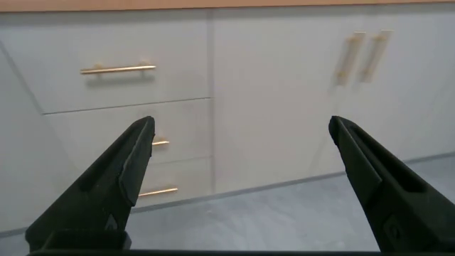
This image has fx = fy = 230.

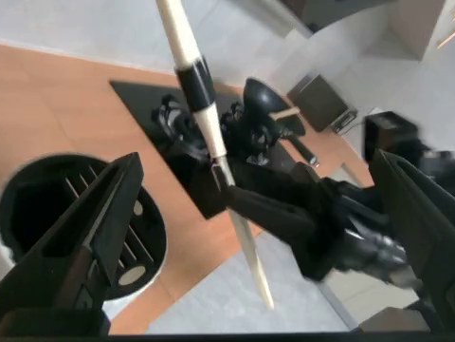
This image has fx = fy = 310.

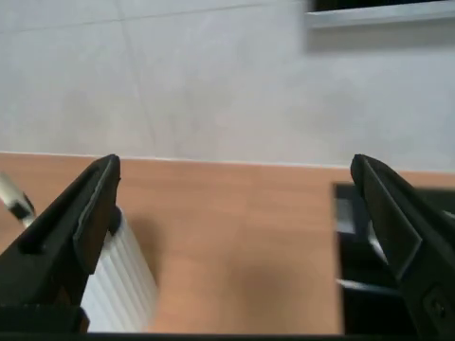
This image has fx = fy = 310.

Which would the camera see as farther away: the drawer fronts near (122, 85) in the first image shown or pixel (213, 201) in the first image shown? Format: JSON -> {"value": "pixel (213, 201) in the first image shown"}
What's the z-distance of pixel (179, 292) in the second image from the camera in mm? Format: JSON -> {"value_mm": 522}
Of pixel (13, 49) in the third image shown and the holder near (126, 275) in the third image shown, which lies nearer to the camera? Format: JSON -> {"value": "holder near (126, 275) in the third image shown"}
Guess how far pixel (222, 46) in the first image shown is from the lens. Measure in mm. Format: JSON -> {"value_mm": 554}
